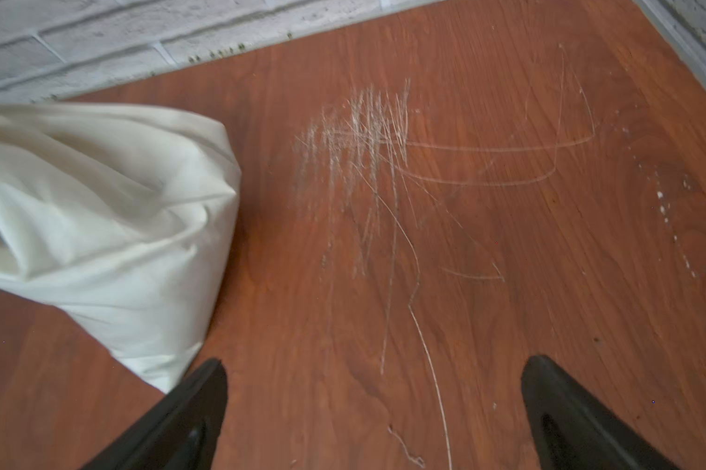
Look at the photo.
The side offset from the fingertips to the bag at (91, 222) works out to 16.9 centimeters to the left.
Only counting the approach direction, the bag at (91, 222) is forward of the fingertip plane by 9.4 centimeters.
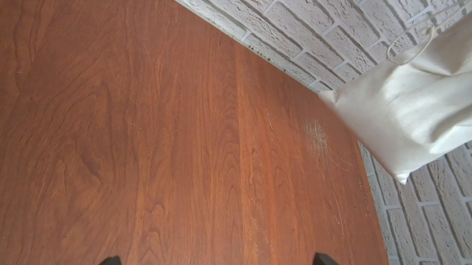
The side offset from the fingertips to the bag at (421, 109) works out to 27.6 centimeters to the right.
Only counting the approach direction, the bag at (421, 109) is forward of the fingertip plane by 20.4 centimeters.
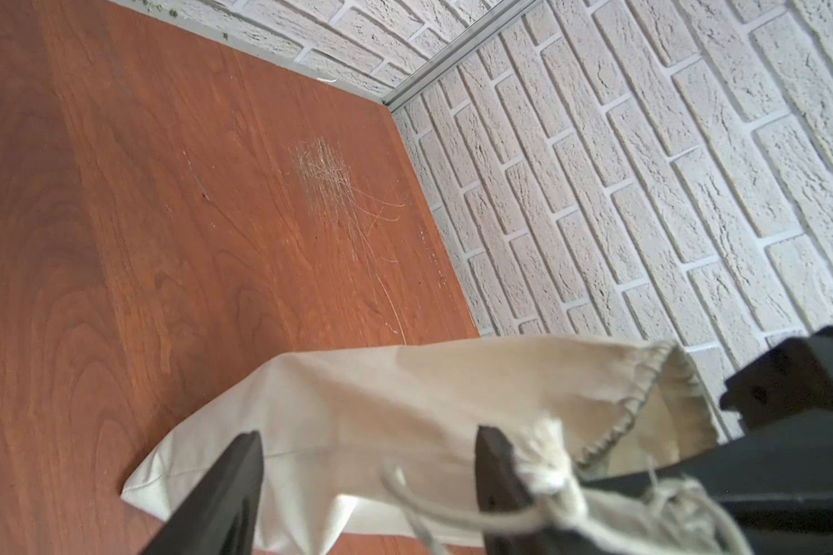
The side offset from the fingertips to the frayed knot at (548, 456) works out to 3.5 centimeters to the right.
